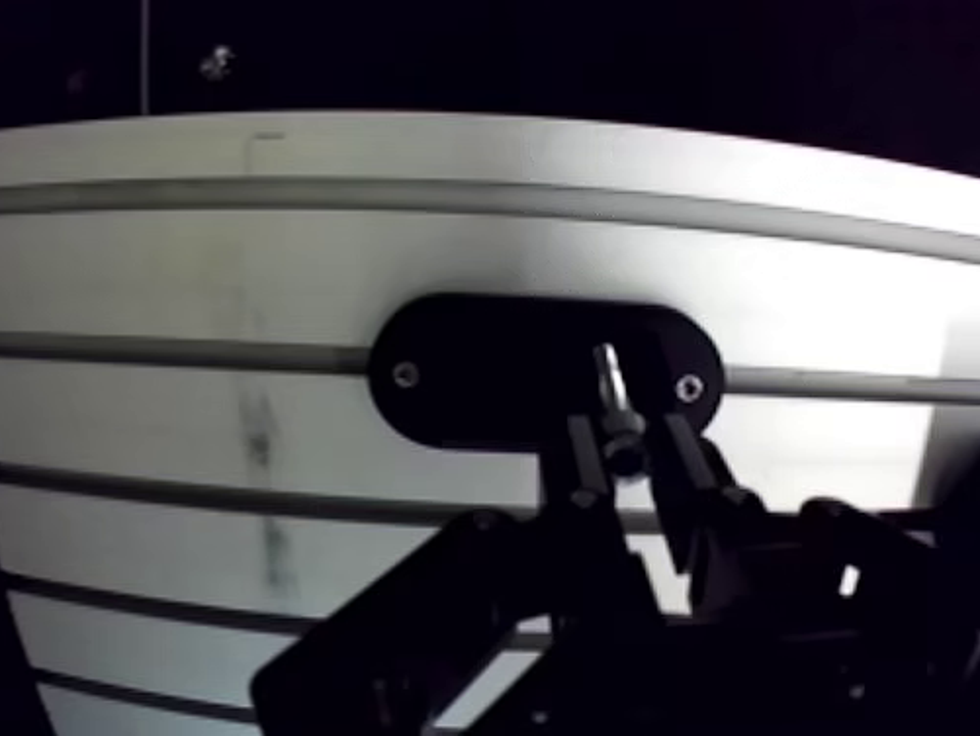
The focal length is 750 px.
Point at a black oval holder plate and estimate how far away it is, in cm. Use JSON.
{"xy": [486, 357], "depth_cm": 21.0}
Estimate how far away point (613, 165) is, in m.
0.206
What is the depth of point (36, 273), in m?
0.215
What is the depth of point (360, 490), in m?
0.236
